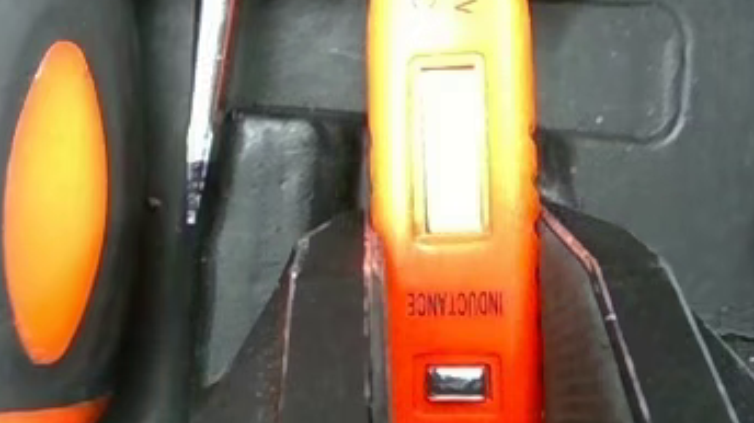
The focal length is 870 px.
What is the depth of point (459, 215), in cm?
9.2
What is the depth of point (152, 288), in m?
0.109
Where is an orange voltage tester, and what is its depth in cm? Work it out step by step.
Location: (448, 1)
Opposite edges: (369, 139), (535, 133)
Size in the image = √((535 - 369)² + (139 - 133)²) = 166 px
True size ≈ 1.8 cm
Distance = focal length · true size / size in the image = 870 · 1.8 / 166 = 9.4 cm
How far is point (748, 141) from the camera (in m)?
0.118
